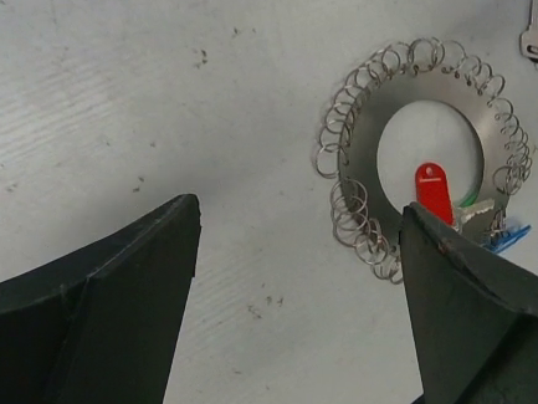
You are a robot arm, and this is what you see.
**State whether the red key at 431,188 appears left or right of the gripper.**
Should be right.

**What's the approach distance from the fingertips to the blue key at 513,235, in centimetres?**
Roughly 10.0 centimetres.

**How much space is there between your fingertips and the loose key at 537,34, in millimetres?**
The gap is 312 millimetres.

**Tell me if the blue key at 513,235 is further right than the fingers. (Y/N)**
Y.

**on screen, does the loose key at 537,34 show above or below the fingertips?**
The loose key at 537,34 appears above the fingertips in the photo.

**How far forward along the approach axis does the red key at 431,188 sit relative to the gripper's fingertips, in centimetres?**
Something like 11.3 centimetres.

